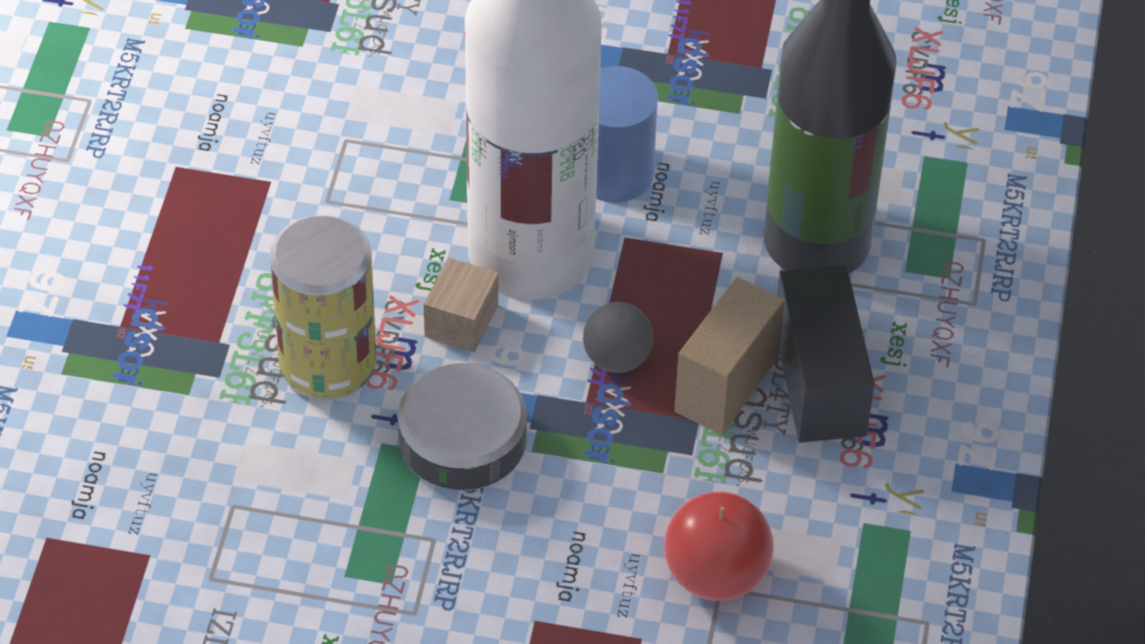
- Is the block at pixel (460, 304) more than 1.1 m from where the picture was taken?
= yes
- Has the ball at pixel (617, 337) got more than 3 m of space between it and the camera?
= no
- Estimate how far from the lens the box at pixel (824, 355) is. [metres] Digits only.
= 2.18
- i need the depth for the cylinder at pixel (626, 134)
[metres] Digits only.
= 2.28
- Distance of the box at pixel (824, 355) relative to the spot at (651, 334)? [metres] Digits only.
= 0.12
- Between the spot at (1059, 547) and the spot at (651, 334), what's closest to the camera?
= spot at (651, 334)
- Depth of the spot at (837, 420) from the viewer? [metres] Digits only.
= 2.20
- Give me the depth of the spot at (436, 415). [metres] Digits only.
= 2.18
